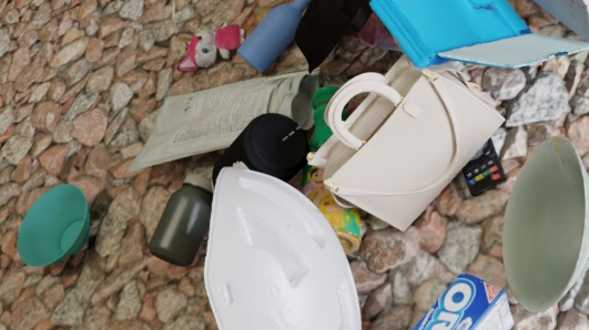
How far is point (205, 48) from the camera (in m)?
1.419
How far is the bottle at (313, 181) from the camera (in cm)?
120.5
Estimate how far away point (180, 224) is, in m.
1.252
